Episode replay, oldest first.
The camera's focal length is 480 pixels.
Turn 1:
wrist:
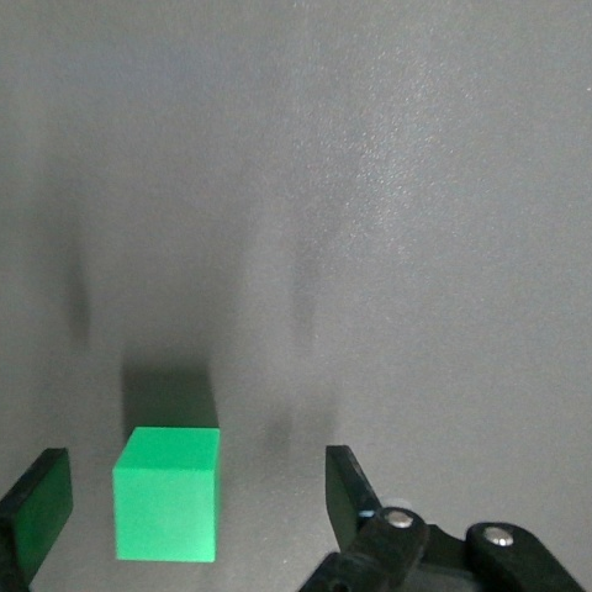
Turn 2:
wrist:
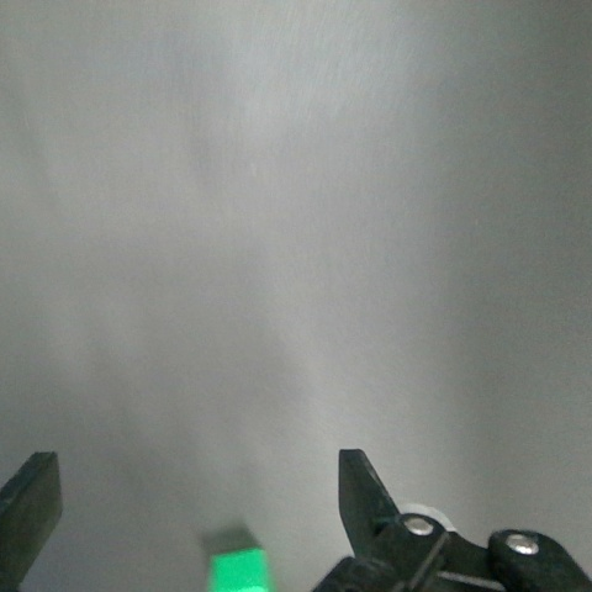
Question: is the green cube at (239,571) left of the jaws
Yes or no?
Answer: no

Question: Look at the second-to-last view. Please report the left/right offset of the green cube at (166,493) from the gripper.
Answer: left 1.1 centimeters

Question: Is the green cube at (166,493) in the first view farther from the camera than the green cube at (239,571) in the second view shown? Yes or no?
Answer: no

